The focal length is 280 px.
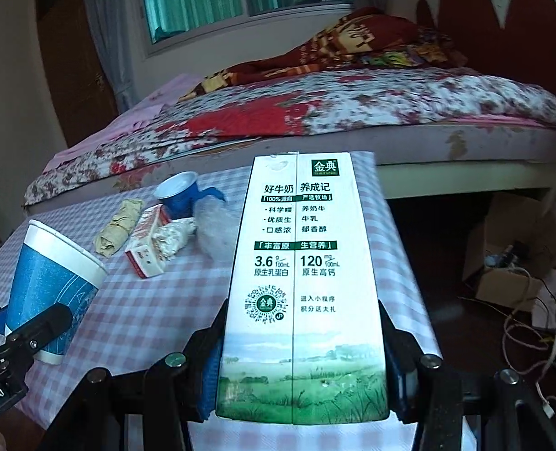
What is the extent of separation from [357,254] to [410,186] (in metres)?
0.623

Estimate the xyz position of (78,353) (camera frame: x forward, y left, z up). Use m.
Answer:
(0.255, 0.250, -0.153)

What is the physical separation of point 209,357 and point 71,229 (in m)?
0.668

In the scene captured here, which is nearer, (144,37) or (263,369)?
(263,369)

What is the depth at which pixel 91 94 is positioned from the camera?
1.854 metres

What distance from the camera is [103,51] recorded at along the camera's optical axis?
1539 millimetres

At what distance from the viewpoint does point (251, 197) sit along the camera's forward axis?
0.412 ft

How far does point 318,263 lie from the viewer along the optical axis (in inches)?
3.94

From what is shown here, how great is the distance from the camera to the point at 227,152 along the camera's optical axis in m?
0.616

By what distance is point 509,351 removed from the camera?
0.477 m

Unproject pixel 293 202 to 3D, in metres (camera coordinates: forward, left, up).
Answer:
(0.122, -0.007, 0.010)

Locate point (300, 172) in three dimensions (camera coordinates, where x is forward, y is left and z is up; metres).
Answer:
(0.135, -0.011, 0.026)

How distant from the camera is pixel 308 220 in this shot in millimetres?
115

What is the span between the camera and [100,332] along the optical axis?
27.9 cm

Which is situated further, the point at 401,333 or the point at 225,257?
the point at 225,257

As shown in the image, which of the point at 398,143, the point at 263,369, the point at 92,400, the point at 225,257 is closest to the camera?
the point at 92,400

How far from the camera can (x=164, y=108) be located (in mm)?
1166

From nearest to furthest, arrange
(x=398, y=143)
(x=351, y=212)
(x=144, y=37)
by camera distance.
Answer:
1. (x=351, y=212)
2. (x=398, y=143)
3. (x=144, y=37)

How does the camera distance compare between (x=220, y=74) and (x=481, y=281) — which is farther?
(x=220, y=74)

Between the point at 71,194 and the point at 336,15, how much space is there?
186.6cm

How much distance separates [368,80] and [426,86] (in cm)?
28.8

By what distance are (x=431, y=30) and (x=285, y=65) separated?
0.813m
